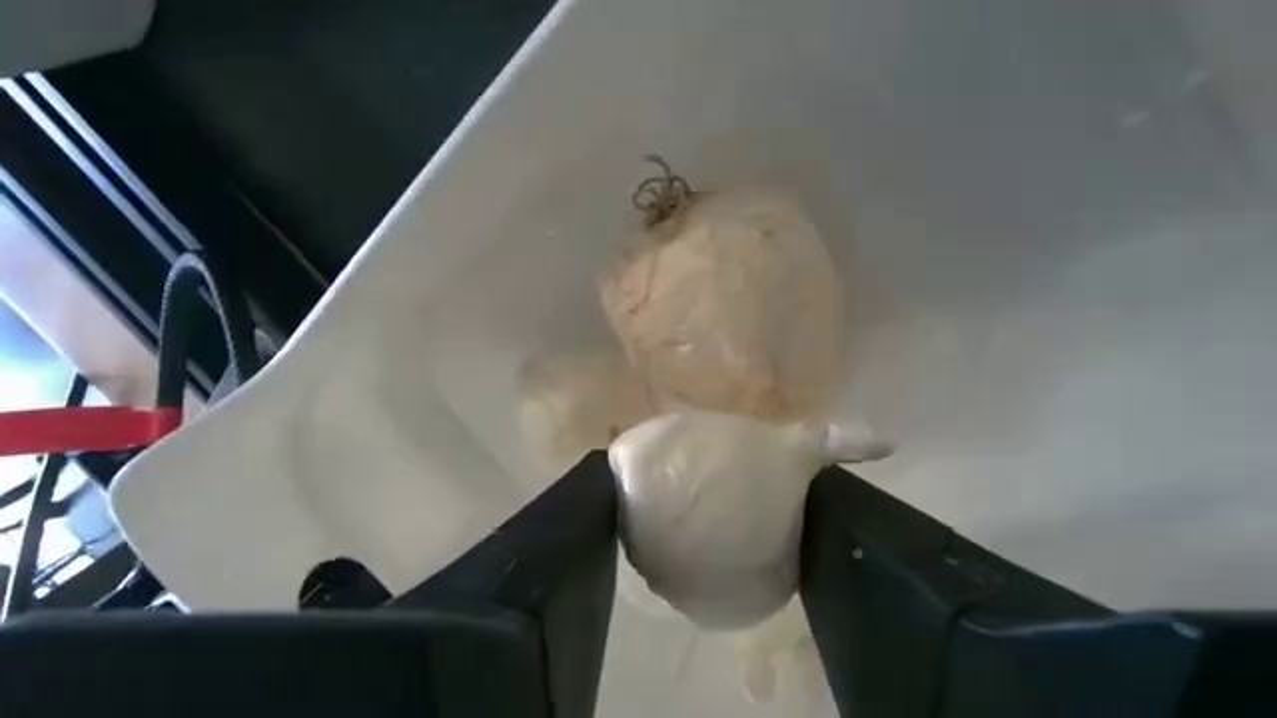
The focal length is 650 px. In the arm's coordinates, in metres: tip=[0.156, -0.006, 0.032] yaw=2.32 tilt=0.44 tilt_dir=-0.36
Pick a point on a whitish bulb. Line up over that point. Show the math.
Whitish bulb: at (703, 523)
Spot straight below the gripper: (703, 477)
Error right in the picture ≈ 0.006 m
Error up in the picture ≈ 0.009 m (measured in the arm's xy plane; from this camera angle, the point appears below the landing spot)
Picture right, in the arm's axes = (cos(yaw), sin(yaw)) = (cos(2.32), sin(2.32)) = (-0.681, 0.732)
Picture up, in the arm's axes = (-sin(yaw), cos(yaw)) = (-0.732, -0.681)
Move = error right · picture right + error up · picture up = 0.006 · (-0.681, 0.732) + 0.009 · (-0.732, -0.681) = (-0.011, -0.002) m
Target = tip + move = (0.156, -0.006) + (-0.011, -0.002) = (0.145, -0.008) m
Distance to move = √((-0.011)² + (-0.002)²) = 0.011 m
Lined up before moving (within 0.02 m)? 0.011 < 0.02, so yes
